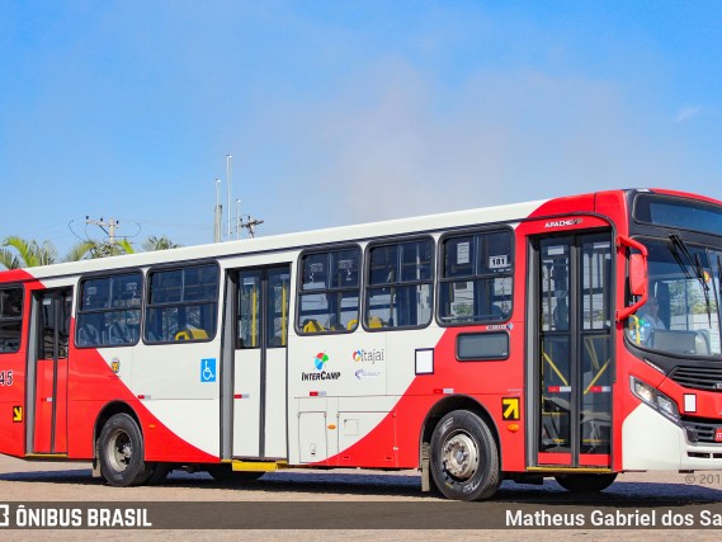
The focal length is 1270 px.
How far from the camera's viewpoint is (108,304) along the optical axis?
66.0 feet

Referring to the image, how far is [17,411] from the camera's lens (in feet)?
69.3

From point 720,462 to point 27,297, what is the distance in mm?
12396

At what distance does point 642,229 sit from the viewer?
13958mm

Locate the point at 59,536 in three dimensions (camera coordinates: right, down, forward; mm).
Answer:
(-2806, 2464, 11854)

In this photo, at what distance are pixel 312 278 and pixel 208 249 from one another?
7.49ft

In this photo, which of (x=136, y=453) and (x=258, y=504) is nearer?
(x=258, y=504)

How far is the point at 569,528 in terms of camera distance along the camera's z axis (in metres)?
11.9

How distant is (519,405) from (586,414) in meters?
0.85

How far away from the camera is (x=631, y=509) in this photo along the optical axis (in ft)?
45.2

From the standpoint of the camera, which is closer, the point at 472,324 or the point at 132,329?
the point at 472,324

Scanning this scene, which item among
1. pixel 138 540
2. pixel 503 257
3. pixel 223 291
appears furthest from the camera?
pixel 223 291

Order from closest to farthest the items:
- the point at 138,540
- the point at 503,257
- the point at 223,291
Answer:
the point at 138,540
the point at 503,257
the point at 223,291

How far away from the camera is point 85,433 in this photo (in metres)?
20.2

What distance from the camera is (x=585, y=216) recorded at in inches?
559

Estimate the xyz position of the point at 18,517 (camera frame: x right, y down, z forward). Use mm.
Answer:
(-3733, 2683, 13904)

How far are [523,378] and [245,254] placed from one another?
527cm

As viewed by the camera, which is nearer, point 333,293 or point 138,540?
point 138,540

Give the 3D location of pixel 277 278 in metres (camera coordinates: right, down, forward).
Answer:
(-1.17, 0.11, 17.77)

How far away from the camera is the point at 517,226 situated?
48.8 feet

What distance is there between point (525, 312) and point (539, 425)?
1288 mm

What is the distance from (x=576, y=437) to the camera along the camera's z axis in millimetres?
14046

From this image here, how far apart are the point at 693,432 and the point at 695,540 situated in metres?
2.72
